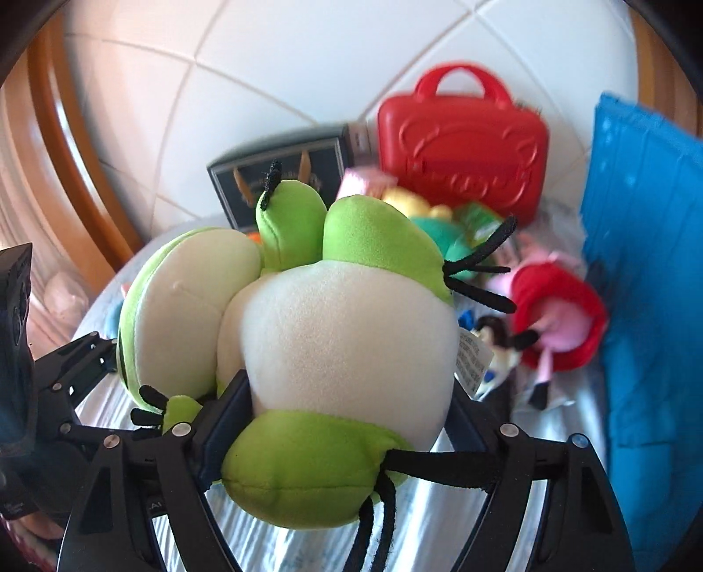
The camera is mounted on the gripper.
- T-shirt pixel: not in frame
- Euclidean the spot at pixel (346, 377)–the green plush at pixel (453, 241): 257 millimeters
